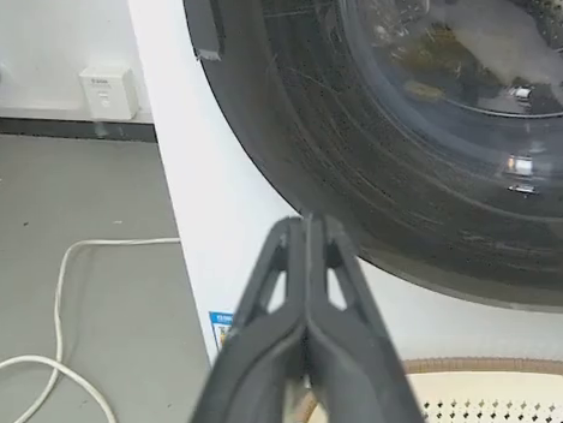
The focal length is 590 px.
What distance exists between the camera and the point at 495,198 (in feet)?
1.404

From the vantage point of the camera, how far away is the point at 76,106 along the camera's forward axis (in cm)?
121.8

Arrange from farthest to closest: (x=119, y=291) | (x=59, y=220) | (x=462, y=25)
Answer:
1. (x=59, y=220)
2. (x=119, y=291)
3. (x=462, y=25)

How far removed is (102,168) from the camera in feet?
3.824

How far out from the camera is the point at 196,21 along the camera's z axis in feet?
1.264

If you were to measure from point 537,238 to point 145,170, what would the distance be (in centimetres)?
85.0

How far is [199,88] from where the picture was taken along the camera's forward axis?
0.454m

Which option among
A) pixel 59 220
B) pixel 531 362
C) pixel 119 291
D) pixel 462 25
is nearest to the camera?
pixel 462 25

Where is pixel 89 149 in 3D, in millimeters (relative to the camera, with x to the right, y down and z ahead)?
(-400, -128, 1236)

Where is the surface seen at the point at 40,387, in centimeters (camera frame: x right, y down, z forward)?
(-30.3, 22.1, 75.4)

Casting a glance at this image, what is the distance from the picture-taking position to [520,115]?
1.428 feet

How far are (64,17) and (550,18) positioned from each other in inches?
37.16

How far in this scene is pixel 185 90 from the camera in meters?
0.459

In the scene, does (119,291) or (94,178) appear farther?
(94,178)

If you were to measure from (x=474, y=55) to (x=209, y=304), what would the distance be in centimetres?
35.9

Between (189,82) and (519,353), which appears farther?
(519,353)

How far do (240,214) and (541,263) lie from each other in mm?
255

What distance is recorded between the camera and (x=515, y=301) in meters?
0.457

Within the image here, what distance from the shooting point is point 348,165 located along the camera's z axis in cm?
43.9

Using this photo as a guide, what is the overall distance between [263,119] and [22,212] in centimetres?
79.7

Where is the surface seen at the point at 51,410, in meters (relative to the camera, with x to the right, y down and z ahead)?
(-0.279, 0.241, 0.725)

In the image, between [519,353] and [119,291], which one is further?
[119,291]

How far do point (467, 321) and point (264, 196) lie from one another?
0.227m
